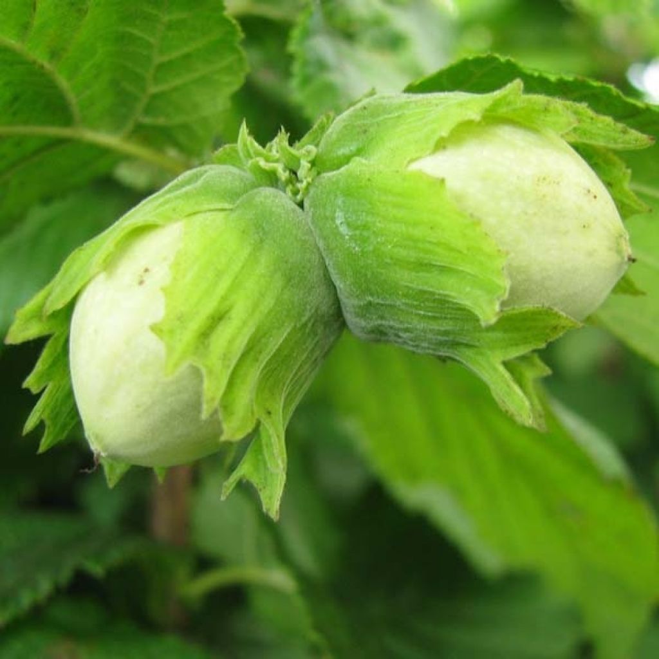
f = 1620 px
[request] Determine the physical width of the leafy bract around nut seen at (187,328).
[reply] 2.5 centimetres
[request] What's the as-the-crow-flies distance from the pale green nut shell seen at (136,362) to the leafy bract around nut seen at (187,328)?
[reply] 0.5 centimetres
